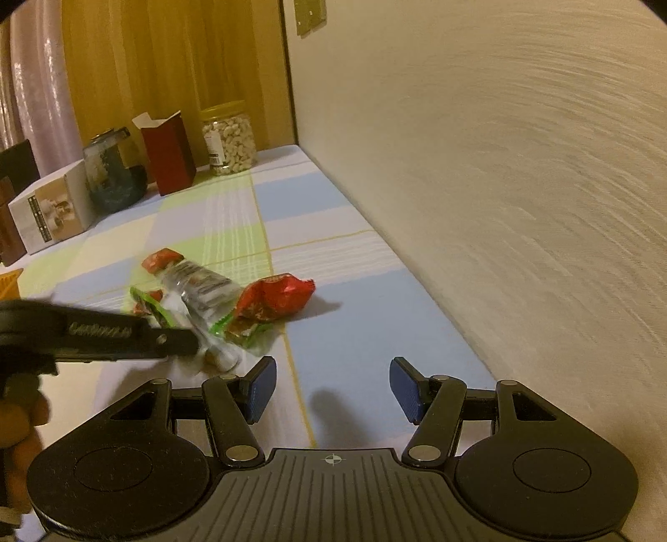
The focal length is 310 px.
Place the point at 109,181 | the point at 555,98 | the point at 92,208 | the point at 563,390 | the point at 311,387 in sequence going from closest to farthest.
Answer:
the point at 555,98 < the point at 563,390 < the point at 311,387 < the point at 109,181 < the point at 92,208

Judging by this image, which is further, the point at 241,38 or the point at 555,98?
the point at 241,38

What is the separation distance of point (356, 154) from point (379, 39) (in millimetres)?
155

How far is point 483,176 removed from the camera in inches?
6.11

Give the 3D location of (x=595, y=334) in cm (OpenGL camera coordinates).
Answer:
(11.8, -2.0, -10.1)

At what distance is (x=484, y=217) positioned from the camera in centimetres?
16.6

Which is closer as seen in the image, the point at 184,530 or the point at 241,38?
the point at 184,530

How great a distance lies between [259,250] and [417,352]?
0.204 metres

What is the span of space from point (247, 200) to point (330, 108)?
0.606 feet

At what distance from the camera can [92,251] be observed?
0.403m

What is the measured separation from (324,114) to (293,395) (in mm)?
413

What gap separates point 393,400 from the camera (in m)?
0.182

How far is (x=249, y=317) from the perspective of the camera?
8.81 inches

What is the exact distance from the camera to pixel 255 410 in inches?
3.82

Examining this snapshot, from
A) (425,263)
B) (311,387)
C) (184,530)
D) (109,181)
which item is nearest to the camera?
(184,530)

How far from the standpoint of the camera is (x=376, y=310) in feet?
0.804

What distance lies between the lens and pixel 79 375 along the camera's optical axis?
0.689 feet

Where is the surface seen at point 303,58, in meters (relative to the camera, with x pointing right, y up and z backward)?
(-0.050, 0.409, -0.443)

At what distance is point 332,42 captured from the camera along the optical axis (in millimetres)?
299

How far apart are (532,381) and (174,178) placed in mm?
617

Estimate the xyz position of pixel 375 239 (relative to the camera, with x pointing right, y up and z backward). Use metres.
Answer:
(0.047, 0.053, -0.326)

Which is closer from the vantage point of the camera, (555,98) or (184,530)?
(184,530)

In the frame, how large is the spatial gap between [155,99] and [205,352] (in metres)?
0.613
